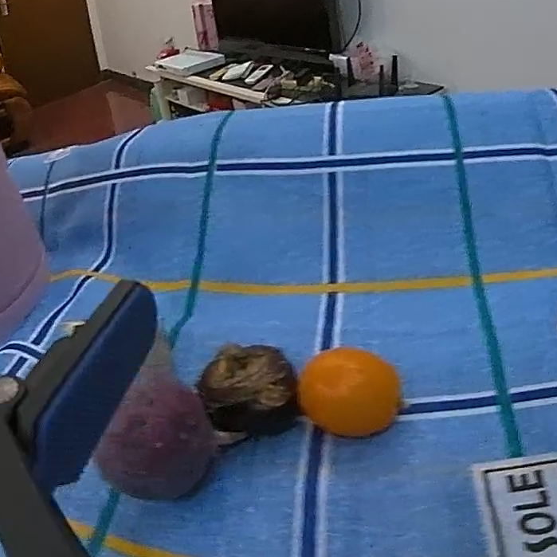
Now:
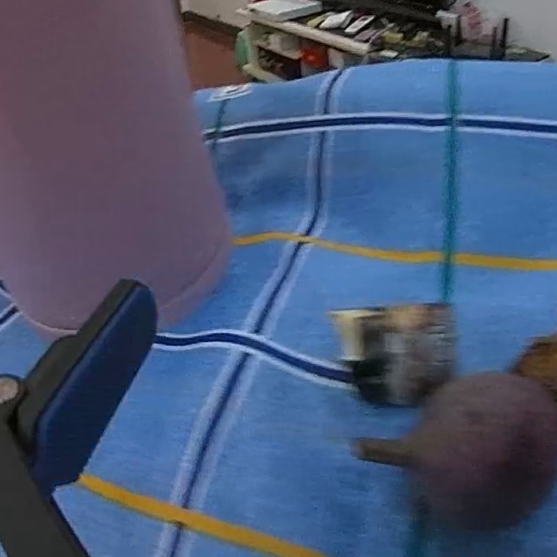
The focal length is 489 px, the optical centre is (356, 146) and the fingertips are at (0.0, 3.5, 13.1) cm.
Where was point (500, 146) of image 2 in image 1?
[250, 185]
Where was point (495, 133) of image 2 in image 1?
[247, 174]
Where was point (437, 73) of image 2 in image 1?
[209, 125]
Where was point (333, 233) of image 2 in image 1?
[115, 269]
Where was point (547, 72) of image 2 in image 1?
[310, 113]
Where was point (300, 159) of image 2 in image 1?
[99, 208]
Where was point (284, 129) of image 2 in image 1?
[88, 183]
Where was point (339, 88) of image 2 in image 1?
[129, 145]
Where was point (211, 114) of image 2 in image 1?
[42, 174]
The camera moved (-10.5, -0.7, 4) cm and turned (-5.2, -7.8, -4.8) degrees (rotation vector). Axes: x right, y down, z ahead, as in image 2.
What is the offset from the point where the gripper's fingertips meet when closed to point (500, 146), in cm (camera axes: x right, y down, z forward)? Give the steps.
Same point in image 1: (250, 185)
Lens distortion: small
Without the rotation = (250, 185) rotated by (5.2, 7.8, 4.8) degrees = (317, 134)
Parallax in x = 317 - 500 = -183 px
Pixels from centre = 317 - 356 = -39 px
Depth = (focal length * move right - pixels from centre * move ahead) / parallax = (489 * (-10.5) - (-39) * 4) / (-183) = (-5134.5 - (-156)) / (-183) = -4978.5 / (-183) = 27.2 cm
Right of the camera ~ 8.3 cm
Down from the camera ~ 0.0 cm
Offset = (right, down, depth) - fingertips = (8.3, 0.0, 27.2) - (0.0, 3.5, 13.1) = (8.3, -3.5, 14.1) cm
Between the fingers? no
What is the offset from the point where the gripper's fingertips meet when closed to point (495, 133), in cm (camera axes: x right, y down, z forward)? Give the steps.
Same point in image 1: (247, 174)
Lens distortion: small
Without the rotation = (247, 174) rotated by (5.2, 7.8, 4.8) degrees = (315, 123)
Parallax in x = 315 - 495 = -180 px
Pixels from centre = 315 - 356 = -41 px
Depth = (focal length * move right - pixels from centre * move ahead) / parallax = (489 * (-10.5) - (-41) * 4) / (-180) = (-5134.5 - (-164)) / (-180) = -4970.5 / (-180) = 27.6 cm
Right of the camera ~ 8.0 cm
Down from the camera ~ -0.8 cm
Offset = (right, down, depth) - fingertips = (8.0, -0.8, 27.6) - (0.0, 3.5, 13.1) = (8.0, -4.3, 14.5) cm
Between the fingers? no
